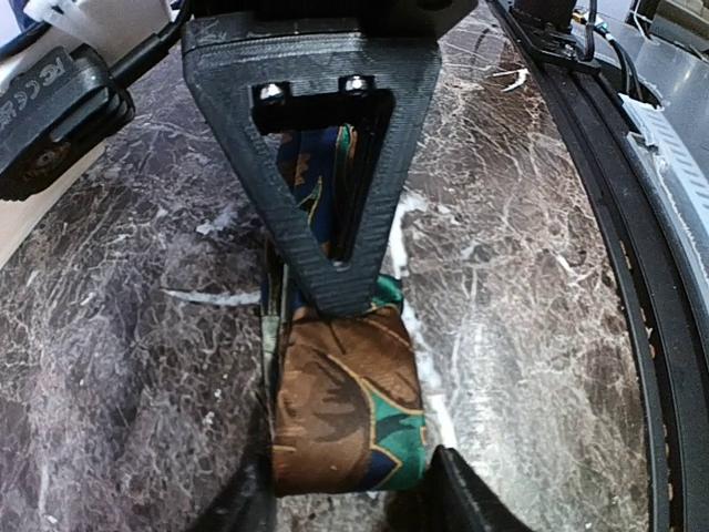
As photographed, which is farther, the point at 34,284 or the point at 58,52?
the point at 34,284

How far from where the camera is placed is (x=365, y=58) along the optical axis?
3.30 inches

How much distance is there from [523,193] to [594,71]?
20.8cm

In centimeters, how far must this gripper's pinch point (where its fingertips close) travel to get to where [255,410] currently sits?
3.5

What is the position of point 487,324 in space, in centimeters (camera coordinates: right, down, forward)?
(5.0, 2.0, 12.5)

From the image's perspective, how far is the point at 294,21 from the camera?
0.256 ft

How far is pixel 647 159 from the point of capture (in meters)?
0.181

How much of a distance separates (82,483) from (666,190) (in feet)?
1.000

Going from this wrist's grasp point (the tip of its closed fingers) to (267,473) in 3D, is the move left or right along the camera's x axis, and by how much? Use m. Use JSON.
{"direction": "left", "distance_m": 0.022}

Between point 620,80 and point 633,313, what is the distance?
289 mm

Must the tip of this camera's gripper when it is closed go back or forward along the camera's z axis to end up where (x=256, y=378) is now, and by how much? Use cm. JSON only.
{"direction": "forward", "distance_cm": 2.1}

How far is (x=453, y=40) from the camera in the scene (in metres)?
0.266

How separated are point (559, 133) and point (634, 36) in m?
0.416

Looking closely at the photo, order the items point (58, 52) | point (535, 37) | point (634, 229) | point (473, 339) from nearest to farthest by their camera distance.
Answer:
point (58, 52), point (473, 339), point (634, 229), point (535, 37)

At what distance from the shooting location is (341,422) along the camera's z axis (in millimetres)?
80

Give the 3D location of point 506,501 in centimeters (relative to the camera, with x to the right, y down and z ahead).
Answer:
(4.8, 6.9, 9.1)

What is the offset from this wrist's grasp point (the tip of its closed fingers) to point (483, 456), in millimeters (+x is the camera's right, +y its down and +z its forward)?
(39, 2, 7)

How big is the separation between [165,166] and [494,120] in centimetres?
18.1

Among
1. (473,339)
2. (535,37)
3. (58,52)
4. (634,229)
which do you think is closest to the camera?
(58,52)

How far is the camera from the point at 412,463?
78 mm

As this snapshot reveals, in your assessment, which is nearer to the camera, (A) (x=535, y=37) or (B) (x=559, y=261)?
(B) (x=559, y=261)

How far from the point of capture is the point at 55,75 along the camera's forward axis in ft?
0.236

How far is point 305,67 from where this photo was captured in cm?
8.1

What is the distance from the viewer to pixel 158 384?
110mm

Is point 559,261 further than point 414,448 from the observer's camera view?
Yes

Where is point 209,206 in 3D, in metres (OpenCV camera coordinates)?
(-0.058, -0.026, 0.154)

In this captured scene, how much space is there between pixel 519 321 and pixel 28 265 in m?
0.212
